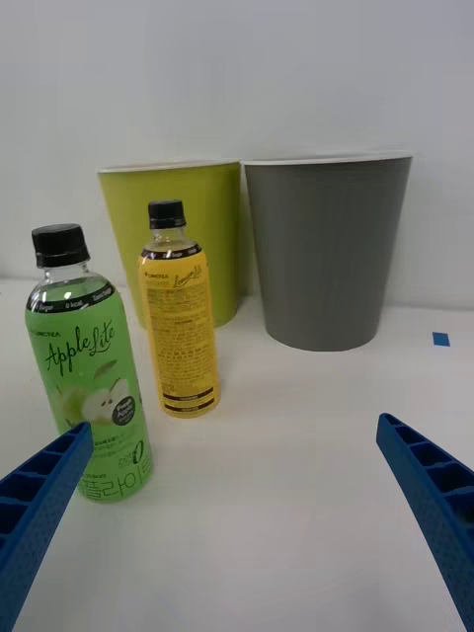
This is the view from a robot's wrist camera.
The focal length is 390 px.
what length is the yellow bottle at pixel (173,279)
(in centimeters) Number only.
20.7
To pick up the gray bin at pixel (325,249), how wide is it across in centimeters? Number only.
16.2
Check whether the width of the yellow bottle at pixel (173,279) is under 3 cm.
no
